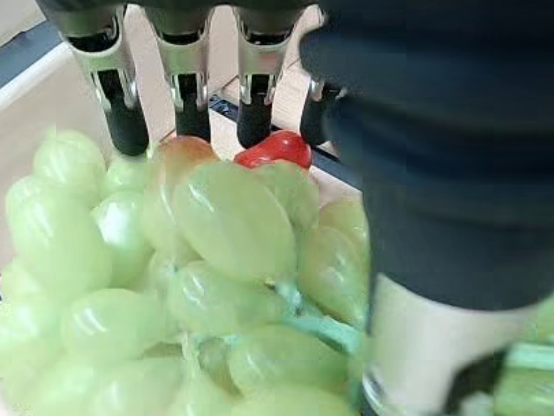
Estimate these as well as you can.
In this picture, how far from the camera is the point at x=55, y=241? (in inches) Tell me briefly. The z-distance from the camera to the point at x=55, y=241 is 4.7 in.
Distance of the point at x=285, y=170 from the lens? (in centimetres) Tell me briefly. Relative to the camera, the point at x=285, y=170 sits at a depth of 14.6 cm.
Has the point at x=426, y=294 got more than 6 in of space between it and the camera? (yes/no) No.
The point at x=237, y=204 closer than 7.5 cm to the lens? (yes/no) No.
